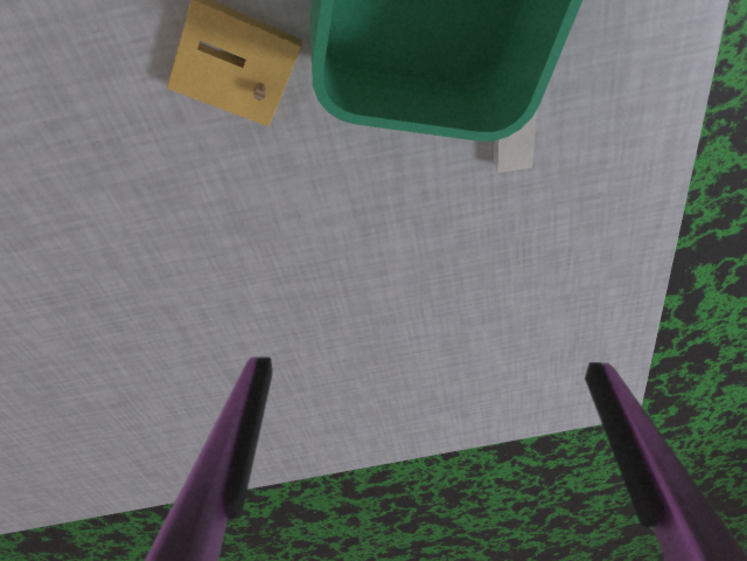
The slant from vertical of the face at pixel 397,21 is 90°.
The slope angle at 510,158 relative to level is 0°.
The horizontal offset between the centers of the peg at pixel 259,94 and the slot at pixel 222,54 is 1 in.
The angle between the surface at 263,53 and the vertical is 90°.
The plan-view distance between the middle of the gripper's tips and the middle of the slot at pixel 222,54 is 3 in.
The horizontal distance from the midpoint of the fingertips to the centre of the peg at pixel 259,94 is 3 in.
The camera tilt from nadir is 44°.
